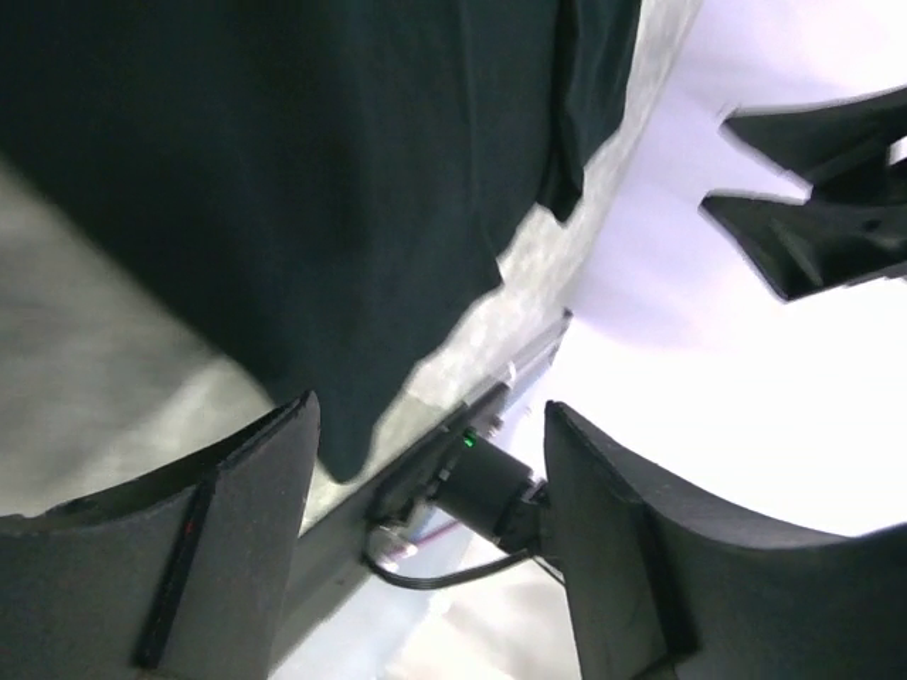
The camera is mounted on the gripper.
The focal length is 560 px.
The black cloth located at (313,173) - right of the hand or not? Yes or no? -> no
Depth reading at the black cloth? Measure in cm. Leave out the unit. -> 15.3
